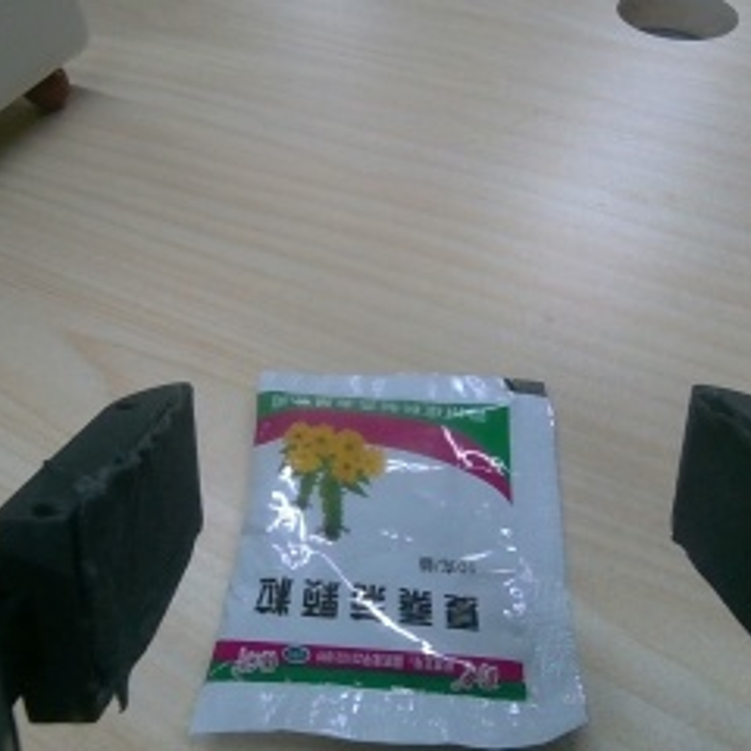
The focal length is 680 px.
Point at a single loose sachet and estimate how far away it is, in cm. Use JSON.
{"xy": [392, 549], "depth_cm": 13.6}
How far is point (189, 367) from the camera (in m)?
0.177
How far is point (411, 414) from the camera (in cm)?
15.7
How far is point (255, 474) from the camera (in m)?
0.149
